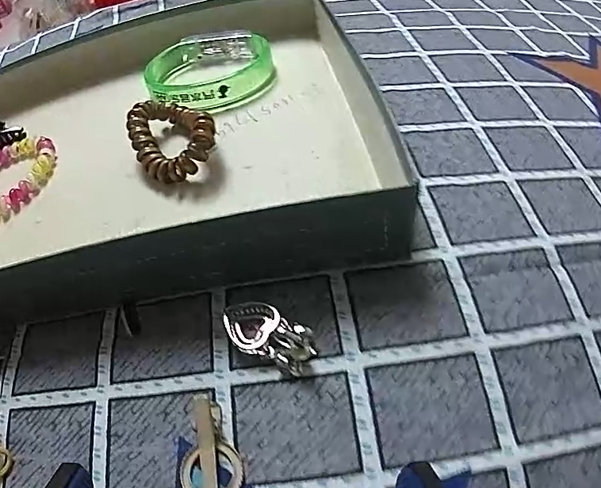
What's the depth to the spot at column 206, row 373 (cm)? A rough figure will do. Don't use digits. fifteen centimetres
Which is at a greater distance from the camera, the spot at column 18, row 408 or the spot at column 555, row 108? the spot at column 555, row 108
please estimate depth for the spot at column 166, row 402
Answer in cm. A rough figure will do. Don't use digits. fifteen centimetres
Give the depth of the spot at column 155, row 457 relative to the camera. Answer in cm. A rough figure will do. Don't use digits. fourteen centimetres
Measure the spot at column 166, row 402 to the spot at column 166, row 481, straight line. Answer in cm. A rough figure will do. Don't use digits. three centimetres
